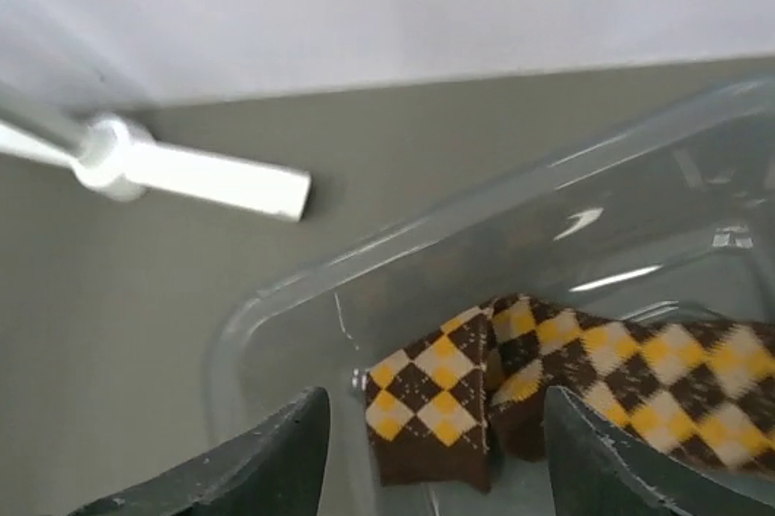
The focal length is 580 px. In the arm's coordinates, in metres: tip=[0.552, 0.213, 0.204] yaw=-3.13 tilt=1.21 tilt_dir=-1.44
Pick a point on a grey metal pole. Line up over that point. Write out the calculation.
Grey metal pole: pixel (9, 107)
Going straight down, the gripper lands at: (531, 451)
Error right in the picture ≈ -0.301 m
Error up in the picture ≈ 0.205 m
Picture right, in the arm's axes = (cos(yaw), sin(yaw)) = (cos(-3.13), sin(-3.13)) = (-1.000, -0.012)
Picture up, in the arm's axes = (-sin(yaw), cos(yaw)) = (0.012, -1.000)
Move = error right · picture right + error up · picture up = -0.301 · (-1.000, -0.012) + 0.205 · (0.012, -1.000) = (0.303, -0.201) m
Target = tip + move = (0.552, 0.213) + (0.303, -0.201) = (0.855, 0.012) m
Length of the move = √(0.303² + (-0.201)²) = 0.364 m
Lined up already (within 0.02 m)? 0.364 ≥ 0.02, so no
